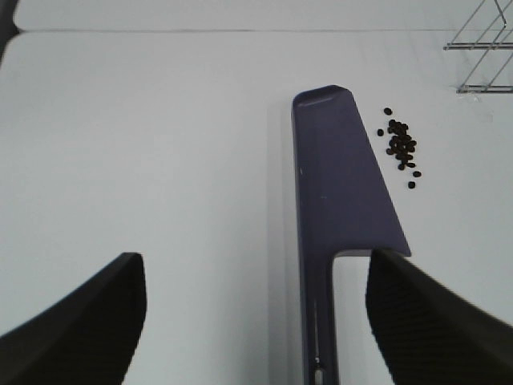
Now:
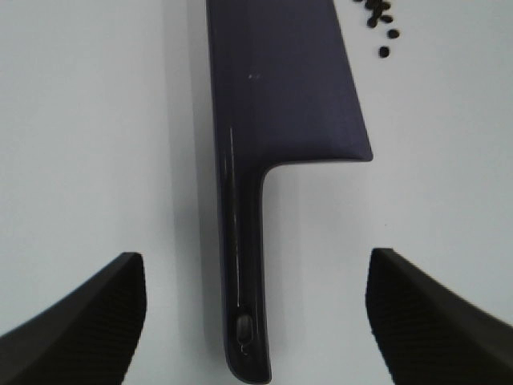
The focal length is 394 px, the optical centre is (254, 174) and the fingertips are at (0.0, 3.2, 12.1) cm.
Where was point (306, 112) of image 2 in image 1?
[360, 222]
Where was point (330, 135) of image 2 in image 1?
[377, 234]
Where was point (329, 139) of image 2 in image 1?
[377, 236]
